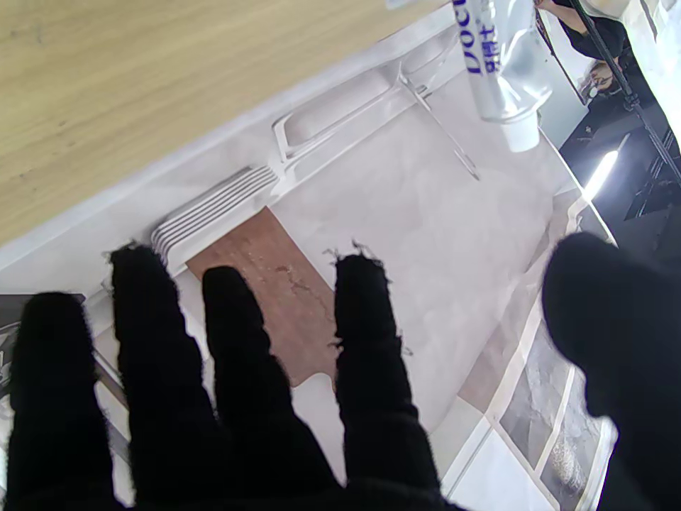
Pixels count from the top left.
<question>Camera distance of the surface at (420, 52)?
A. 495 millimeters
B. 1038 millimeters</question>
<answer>B. 1038 millimeters</answer>
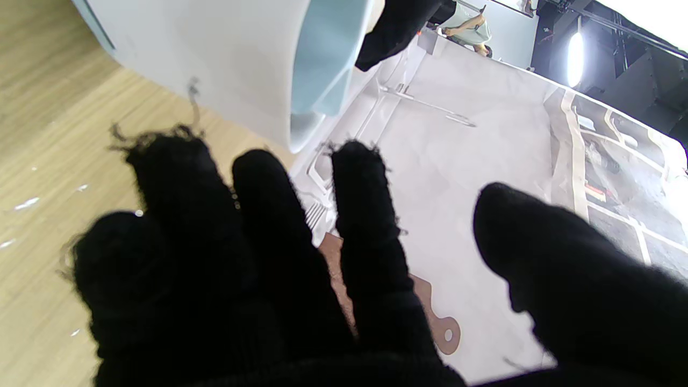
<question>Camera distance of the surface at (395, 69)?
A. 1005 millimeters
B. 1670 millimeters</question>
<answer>A. 1005 millimeters</answer>
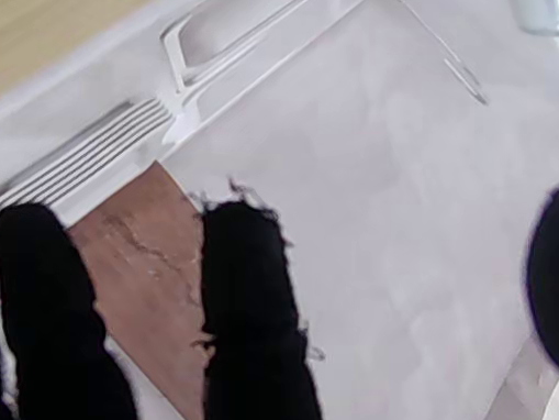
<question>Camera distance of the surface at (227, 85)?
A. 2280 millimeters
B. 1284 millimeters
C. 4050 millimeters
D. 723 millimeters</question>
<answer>D. 723 millimeters</answer>
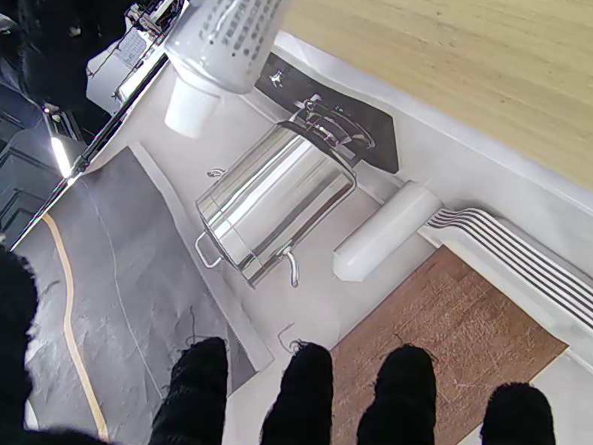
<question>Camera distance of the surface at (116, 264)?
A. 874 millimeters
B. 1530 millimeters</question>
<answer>A. 874 millimeters</answer>
